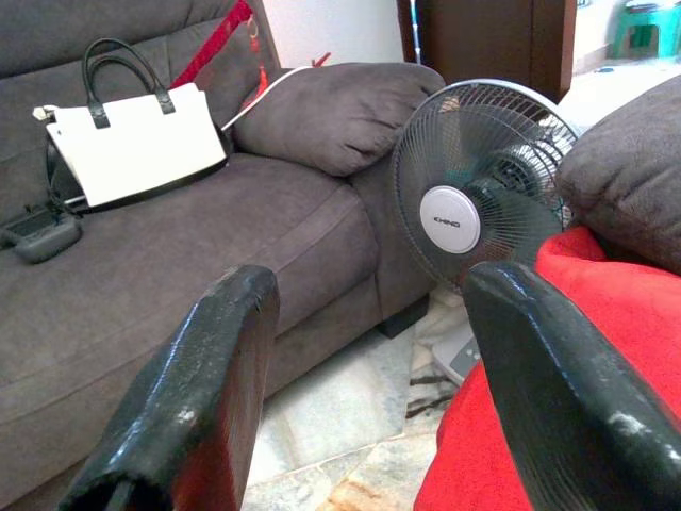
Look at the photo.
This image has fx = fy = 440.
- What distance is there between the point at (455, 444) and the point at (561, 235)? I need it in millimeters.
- About 222 millimeters apart.
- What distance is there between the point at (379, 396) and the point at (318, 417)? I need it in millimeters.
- About 128 millimeters apart.
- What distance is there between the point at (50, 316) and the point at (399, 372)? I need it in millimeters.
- About 633 millimeters apart.
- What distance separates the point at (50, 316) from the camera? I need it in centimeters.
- 58.0 centimeters from the camera.
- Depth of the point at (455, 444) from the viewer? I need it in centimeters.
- Approximately 39.7 centimeters.
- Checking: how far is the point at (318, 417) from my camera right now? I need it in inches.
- Depth: 33.3 inches.
